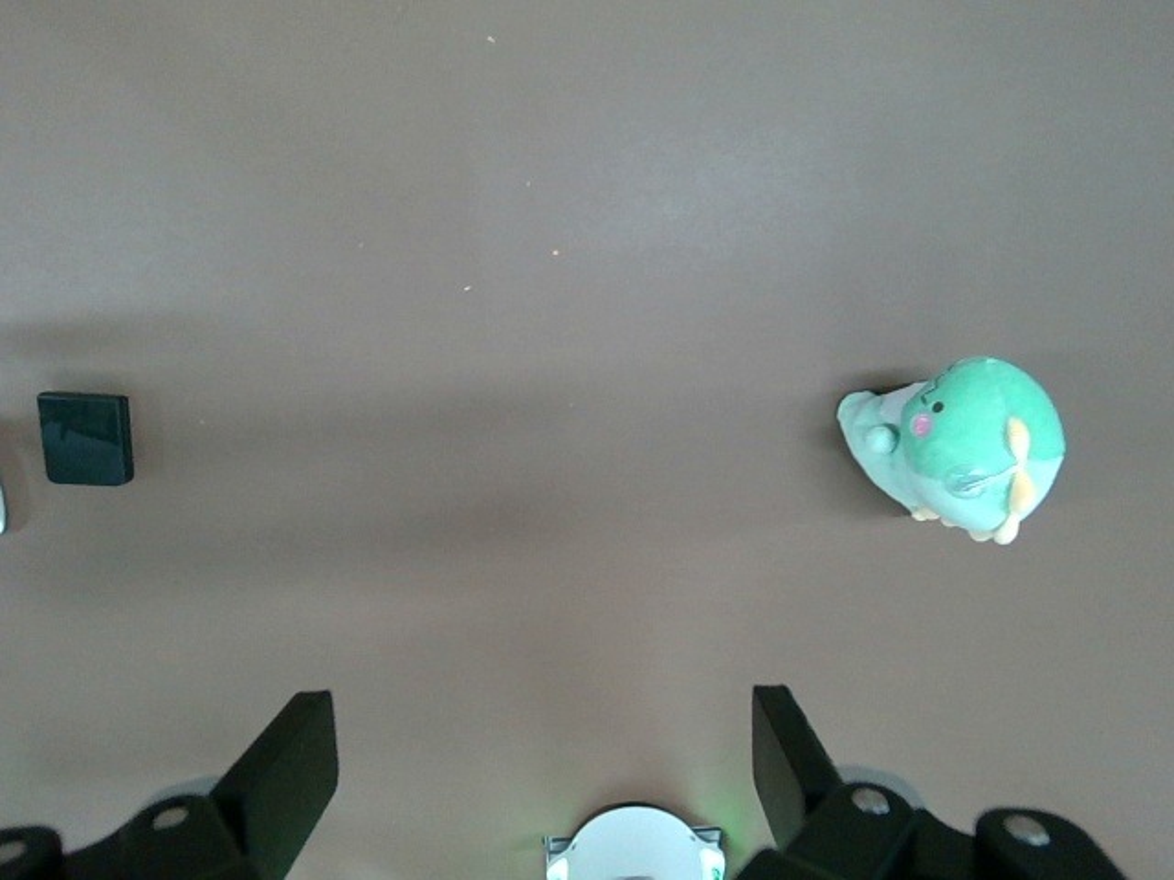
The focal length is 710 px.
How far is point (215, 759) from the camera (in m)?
0.733
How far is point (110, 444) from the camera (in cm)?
63.7
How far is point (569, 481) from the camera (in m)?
0.661
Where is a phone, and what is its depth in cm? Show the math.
Location: (87, 440)
Edges: (85, 393), (85, 484)
Span in the image = 484 - 393 = 91 px
Real span ≈ 8.6 cm
Depth = focal length * real span / span in the image = 710 * 8.6 / 91 = 67.1 cm
